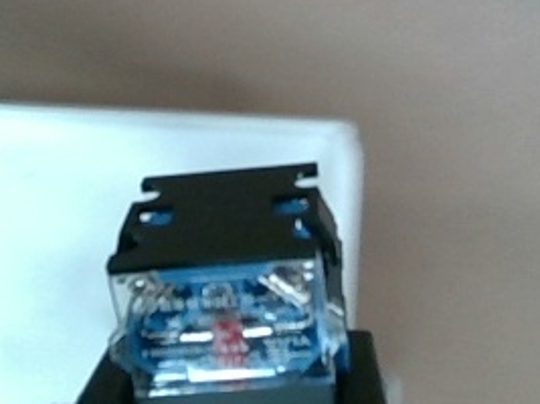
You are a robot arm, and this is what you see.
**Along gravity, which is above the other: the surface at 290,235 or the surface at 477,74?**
the surface at 290,235

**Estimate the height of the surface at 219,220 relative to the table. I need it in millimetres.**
255 millimeters

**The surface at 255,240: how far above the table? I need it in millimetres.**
262 millimeters

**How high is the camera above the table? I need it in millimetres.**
391 millimeters

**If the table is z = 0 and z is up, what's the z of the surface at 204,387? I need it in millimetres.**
270 millimeters

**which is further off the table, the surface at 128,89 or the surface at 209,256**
the surface at 209,256

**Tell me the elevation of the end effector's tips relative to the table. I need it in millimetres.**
240 millimeters

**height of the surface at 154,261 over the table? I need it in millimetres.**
267 millimeters

